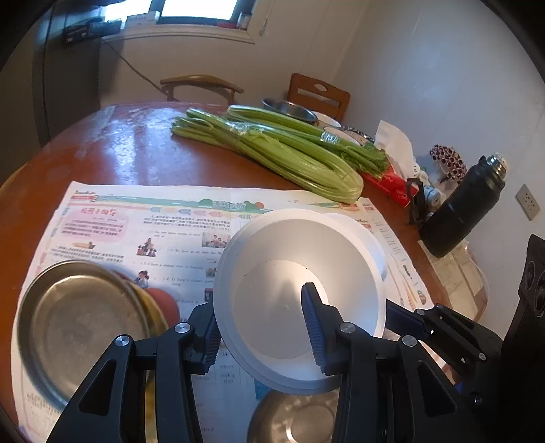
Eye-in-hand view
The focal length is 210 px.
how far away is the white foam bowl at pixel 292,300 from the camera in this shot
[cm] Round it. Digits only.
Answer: 15
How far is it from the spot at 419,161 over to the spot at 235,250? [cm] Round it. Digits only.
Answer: 100
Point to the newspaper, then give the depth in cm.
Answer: 136,225, 22cm
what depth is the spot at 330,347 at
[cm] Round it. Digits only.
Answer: 7
